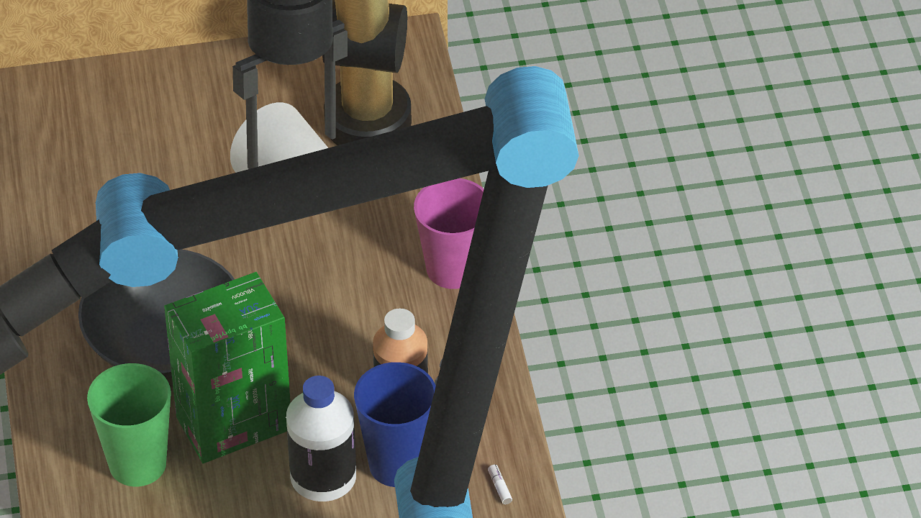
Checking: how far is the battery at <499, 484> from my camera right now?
around 10.4 ft
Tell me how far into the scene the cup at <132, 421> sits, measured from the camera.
around 10.5 ft
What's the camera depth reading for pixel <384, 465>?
around 10.3 ft
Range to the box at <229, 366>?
around 10.2 ft
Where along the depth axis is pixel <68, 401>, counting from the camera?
around 10.7 ft
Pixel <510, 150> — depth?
around 8.4 ft
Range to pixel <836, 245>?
around 14.9 ft
